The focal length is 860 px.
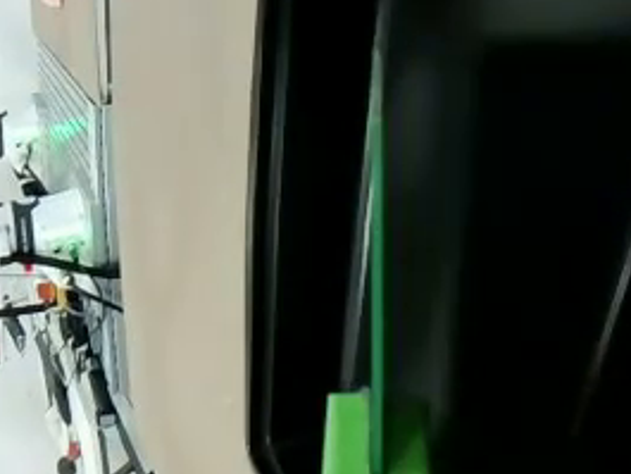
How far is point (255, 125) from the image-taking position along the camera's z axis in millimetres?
219

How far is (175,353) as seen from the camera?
0.476 m

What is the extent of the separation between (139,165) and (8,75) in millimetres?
2623

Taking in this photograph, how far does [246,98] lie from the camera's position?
1.034ft

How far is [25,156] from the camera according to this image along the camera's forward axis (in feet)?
7.369

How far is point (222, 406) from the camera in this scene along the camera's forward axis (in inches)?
15.82

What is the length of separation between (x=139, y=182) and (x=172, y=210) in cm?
7.9

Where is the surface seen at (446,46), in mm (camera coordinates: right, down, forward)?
(29, -43, 186)

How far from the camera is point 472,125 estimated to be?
0.591 ft

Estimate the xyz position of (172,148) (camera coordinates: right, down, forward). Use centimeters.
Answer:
(-7.3, -4.4, 42.5)

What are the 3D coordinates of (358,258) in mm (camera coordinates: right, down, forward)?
(12, 6, 233)

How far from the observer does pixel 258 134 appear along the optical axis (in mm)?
218

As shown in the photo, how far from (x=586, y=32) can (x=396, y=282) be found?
96 millimetres

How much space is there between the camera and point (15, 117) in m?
2.251

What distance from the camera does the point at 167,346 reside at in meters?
0.490
